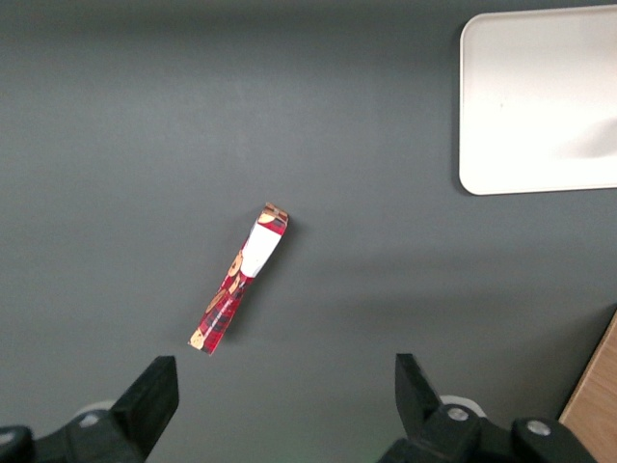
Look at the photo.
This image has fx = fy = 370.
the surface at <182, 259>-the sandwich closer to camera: Can't see any sandwich
can see the red cookie box: Yes
deeper of the surface at <76, 446> and the surface at <343, 55>: The surface at <343, 55>
tray pixel: <540, 107>
camera depth of the surface at <504, 262>: 61.9 centimetres
